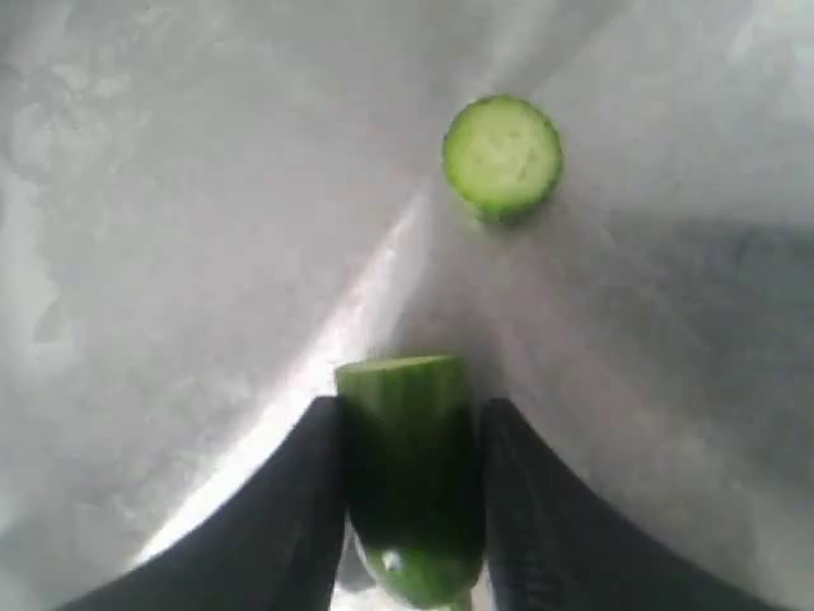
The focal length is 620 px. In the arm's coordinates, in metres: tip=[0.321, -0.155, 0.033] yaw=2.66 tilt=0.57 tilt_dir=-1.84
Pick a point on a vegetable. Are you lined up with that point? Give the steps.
Vegetable: pixel (407, 434)
Spot straight below the gripper: (413, 444)
Gap right in the image ≈ 0.000 m
Gap up in the image ≈ 0.002 m
Image right, in the arm's axes = (cos(yaw), sin(yaw)) = (cos(2.66), sin(2.66)) = (-0.886, 0.463)
Image up, in the arm's axes = (-sin(yaw), cos(yaw)) = (-0.463, -0.886)
Move = gap right * image right + gap up * image up = 0.000 * (-0.886, 0.463) + 0.002 * (-0.463, -0.886) = (-0.001, -0.002) m
Target = tip + move = (0.321, -0.155) + (-0.001, -0.002) = (0.320, -0.157) m
Distance to move = sqrt((-0.001)^2 + (-0.002)^2) = 0.002 m
Lined up (within 0.02 m)? 0.002 < 0.02, so yes
